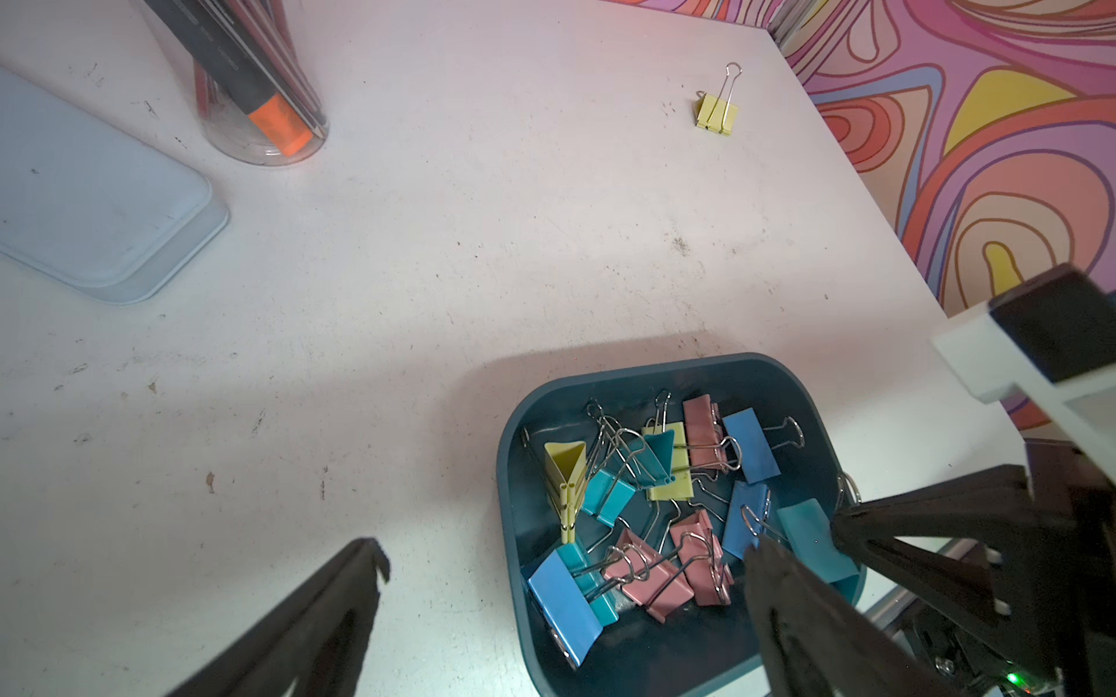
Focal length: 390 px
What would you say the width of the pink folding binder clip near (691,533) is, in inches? 1.2 inches.
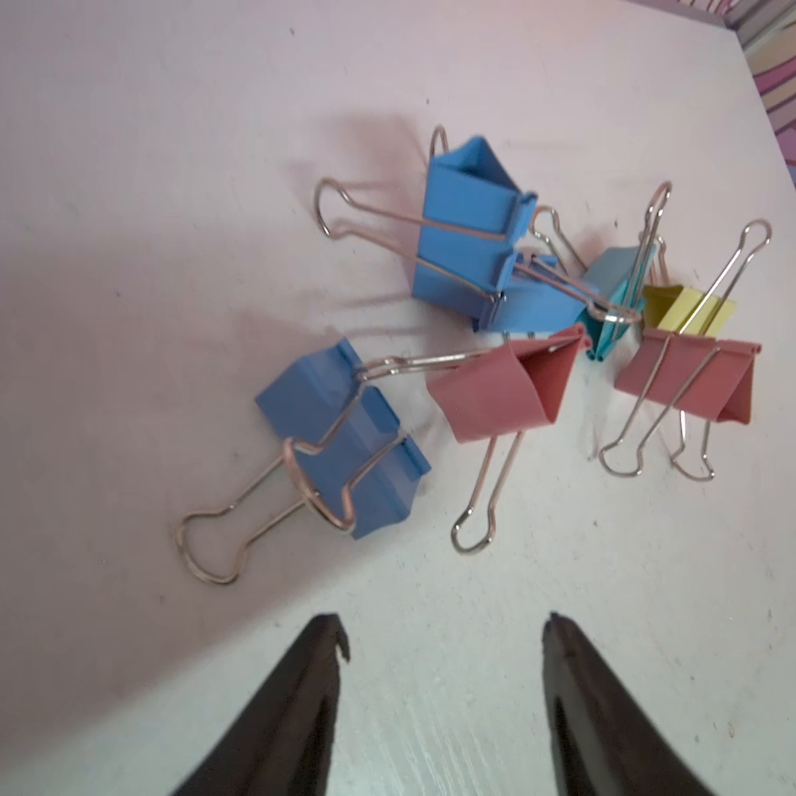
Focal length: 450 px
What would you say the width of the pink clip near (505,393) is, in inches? 0.9 inches.
